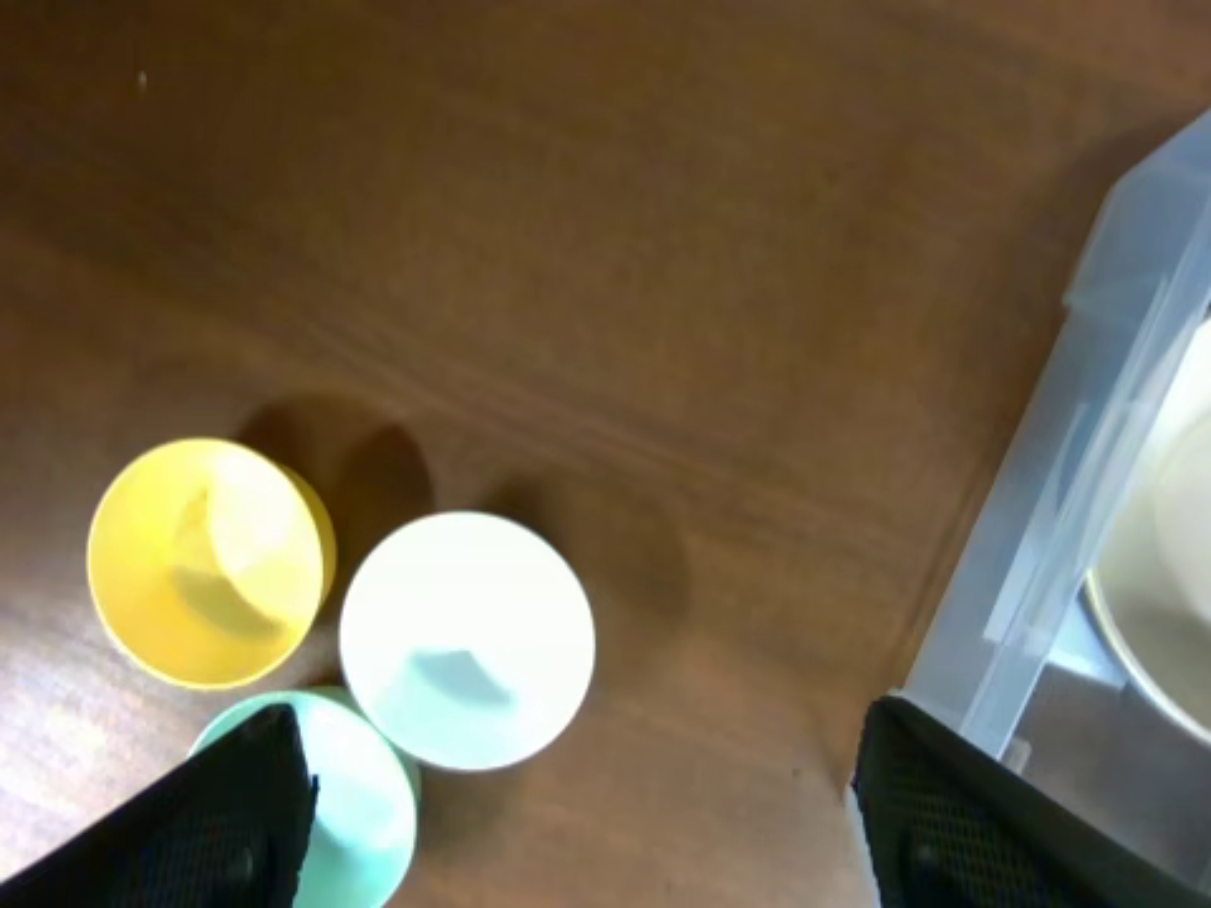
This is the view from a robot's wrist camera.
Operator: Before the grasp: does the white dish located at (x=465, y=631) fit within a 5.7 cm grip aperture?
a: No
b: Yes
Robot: a
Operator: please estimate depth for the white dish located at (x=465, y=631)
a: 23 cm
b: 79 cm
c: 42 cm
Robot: c
